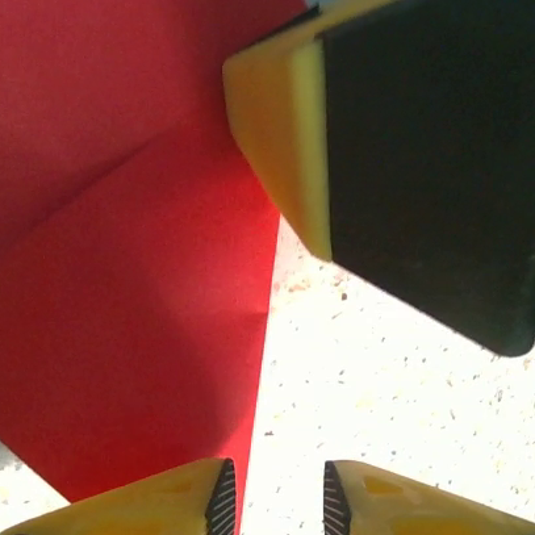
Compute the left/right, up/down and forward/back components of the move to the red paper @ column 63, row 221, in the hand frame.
left: 3.9 cm, up: 4.3 cm, forward: 2.0 cm
